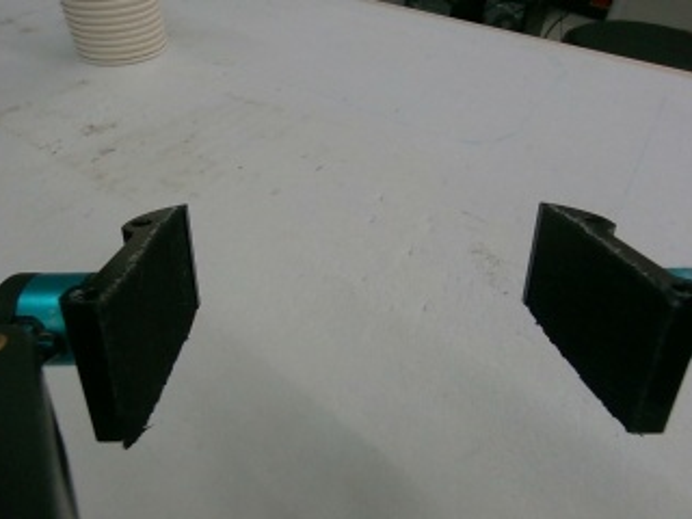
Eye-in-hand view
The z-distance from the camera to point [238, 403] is 16.2 centimetres.
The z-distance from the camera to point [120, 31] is 34.6 centimetres.
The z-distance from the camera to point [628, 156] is 28.6 centimetres.
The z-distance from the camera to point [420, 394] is 16.8 centimetres.
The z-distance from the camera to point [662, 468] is 15.4 centimetres.
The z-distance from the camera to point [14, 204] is 23.4 centimetres.
